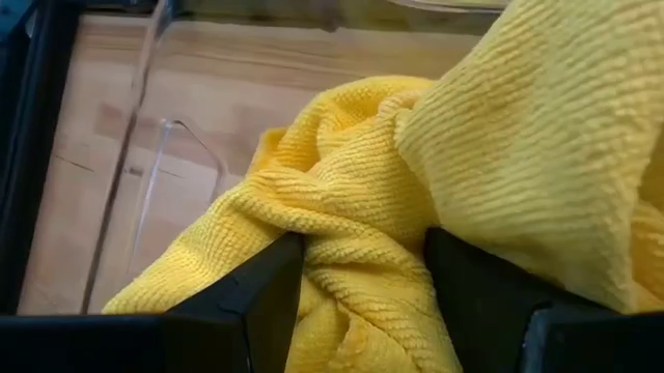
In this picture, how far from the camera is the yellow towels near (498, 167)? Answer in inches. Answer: The yellow towels near (498, 167) appears at a camera distance of 3.0 inches.
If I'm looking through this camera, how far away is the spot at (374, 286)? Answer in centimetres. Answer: The z-distance from the camera to the spot at (374, 286) is 9.3 centimetres.
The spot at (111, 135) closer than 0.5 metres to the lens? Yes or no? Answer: Yes
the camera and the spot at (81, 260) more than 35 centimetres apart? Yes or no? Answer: No
